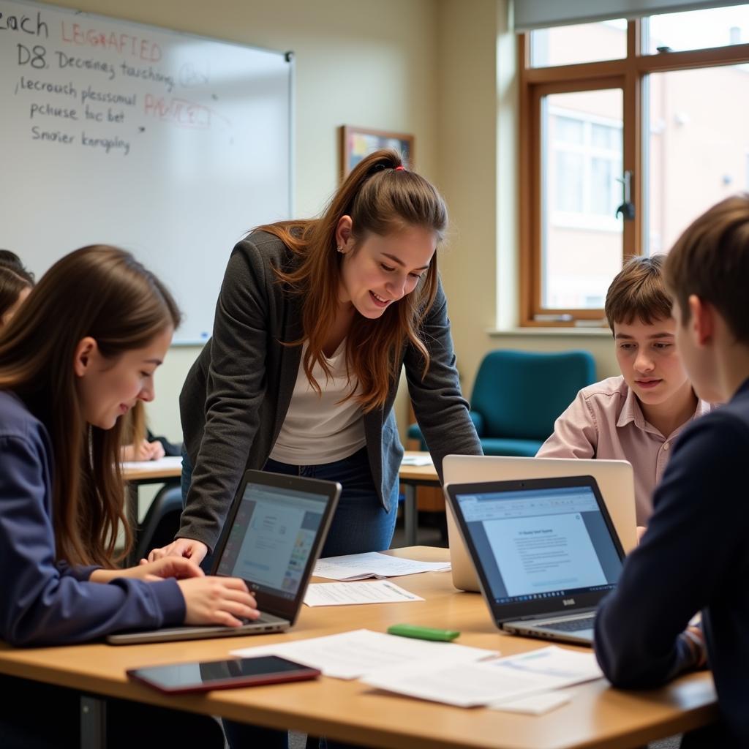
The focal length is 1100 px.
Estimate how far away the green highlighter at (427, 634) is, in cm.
151.7
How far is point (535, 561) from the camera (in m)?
1.602
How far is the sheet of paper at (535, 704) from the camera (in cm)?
119.6
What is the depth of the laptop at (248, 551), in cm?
157.0
